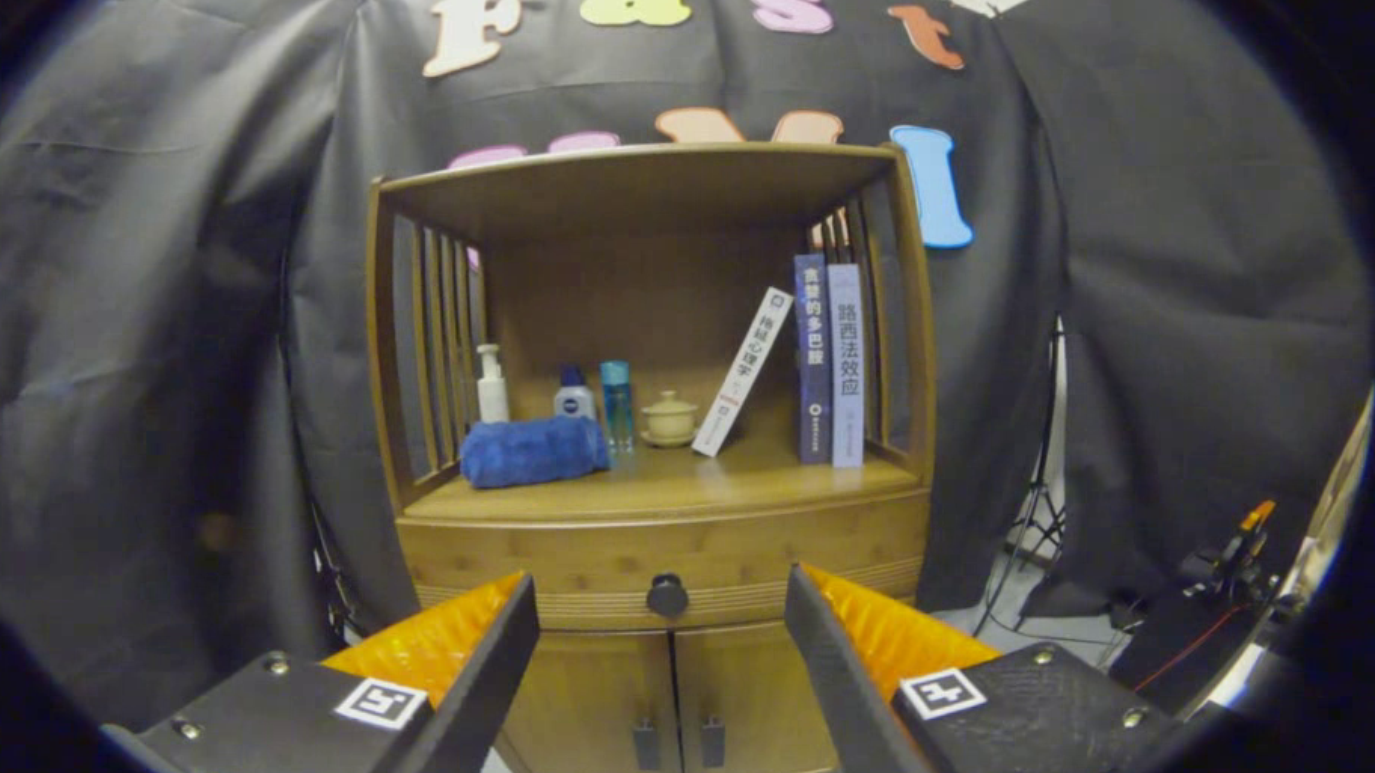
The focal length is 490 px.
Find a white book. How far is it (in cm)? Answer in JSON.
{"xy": [777, 305], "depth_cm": 59.6}
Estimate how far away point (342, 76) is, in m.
0.651
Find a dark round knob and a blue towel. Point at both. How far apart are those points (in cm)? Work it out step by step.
Dark round knob: pixel (670, 598), depth ≈ 41.6 cm
Blue towel: pixel (535, 451), depth ≈ 54.3 cm
Difference in the image plane ≈ 20.6 cm
Depth difference = 54.3 - 41.6 = 12.7 cm
Total distance = √(difference in the image plane² + depth difference²) = √(20.6² + 12.7²) = 24.2 cm
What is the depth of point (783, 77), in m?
0.769
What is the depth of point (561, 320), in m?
0.776
